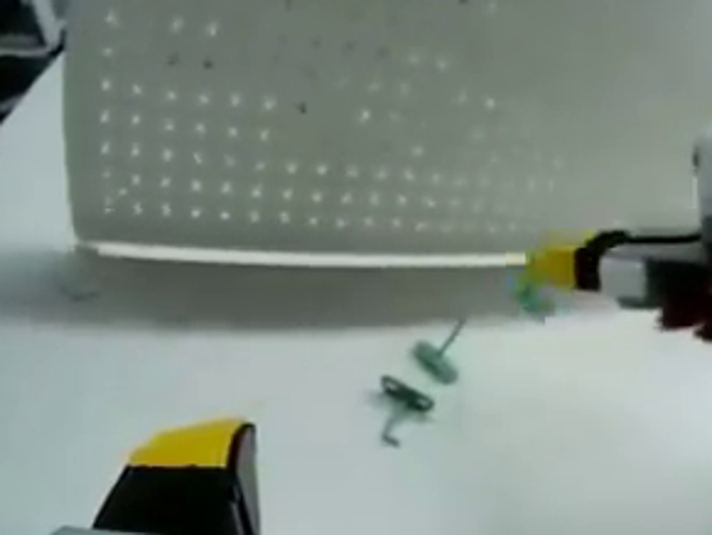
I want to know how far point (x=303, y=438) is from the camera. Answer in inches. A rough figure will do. 14in
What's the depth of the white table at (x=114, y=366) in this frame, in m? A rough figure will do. 0.36m
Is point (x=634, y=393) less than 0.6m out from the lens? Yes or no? Yes
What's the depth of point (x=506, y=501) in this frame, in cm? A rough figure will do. 33cm
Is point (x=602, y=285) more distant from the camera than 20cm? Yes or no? Yes
